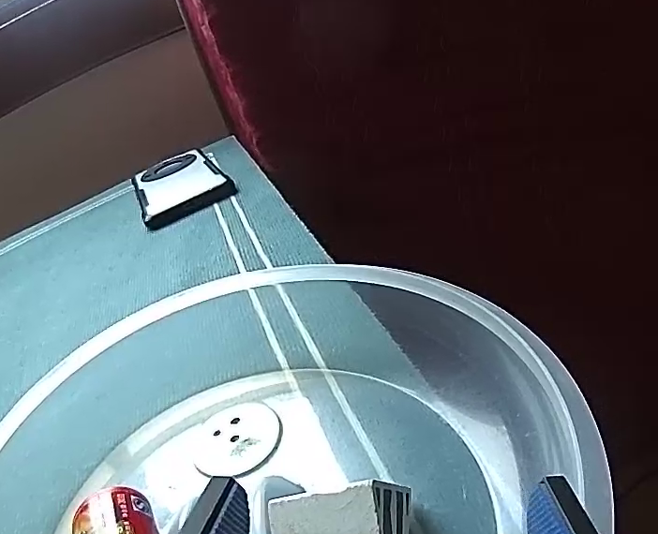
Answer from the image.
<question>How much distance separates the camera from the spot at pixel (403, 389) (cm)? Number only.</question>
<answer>21.8</answer>
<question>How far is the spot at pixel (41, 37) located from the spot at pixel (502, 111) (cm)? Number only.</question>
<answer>57.7</answer>
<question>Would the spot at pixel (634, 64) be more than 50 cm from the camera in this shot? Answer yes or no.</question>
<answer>yes</answer>
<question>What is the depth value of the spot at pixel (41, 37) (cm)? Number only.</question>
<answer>64.7</answer>
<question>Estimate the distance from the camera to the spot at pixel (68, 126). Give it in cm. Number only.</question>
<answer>69.6</answer>
